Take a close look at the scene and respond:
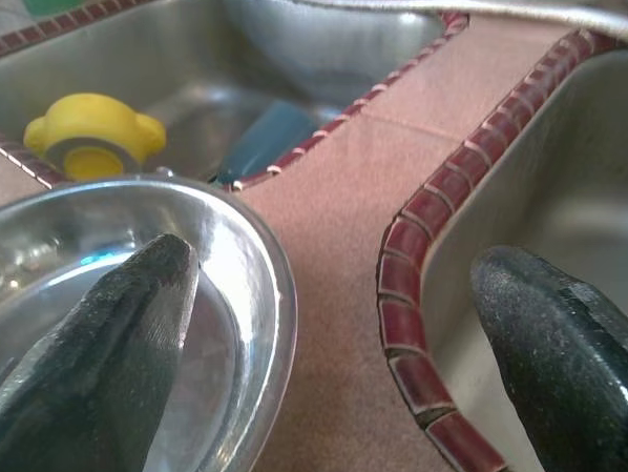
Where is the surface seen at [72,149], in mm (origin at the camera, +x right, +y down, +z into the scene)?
(-241, -86, 417)

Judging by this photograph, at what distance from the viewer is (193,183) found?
15.4 cm

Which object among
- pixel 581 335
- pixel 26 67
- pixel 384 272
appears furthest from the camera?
pixel 26 67

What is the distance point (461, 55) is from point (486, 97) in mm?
60

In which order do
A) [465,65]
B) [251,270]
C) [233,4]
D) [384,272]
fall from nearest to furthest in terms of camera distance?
[251,270] → [384,272] → [465,65] → [233,4]

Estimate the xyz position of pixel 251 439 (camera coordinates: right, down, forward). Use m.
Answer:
(-0.013, 0.044, 0.090)

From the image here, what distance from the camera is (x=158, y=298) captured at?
0.07 m

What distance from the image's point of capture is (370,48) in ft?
1.39

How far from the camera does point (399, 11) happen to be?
378mm

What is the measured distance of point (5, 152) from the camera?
25.2 centimetres

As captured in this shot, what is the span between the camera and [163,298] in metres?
0.08

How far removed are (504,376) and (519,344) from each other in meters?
0.01

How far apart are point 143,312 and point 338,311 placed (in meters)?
0.09

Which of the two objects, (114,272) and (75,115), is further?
(75,115)

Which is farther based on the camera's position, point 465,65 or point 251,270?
point 465,65

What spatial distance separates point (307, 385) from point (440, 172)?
0.384 feet

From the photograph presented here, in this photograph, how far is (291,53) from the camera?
0.49 m

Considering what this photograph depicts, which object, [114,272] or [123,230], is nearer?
[114,272]

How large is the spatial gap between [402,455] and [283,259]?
2.44 inches

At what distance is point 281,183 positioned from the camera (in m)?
0.20

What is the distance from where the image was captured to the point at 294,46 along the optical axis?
19.11 inches

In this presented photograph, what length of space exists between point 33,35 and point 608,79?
0.54 meters

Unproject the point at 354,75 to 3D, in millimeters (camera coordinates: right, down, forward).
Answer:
(44, -174, 457)
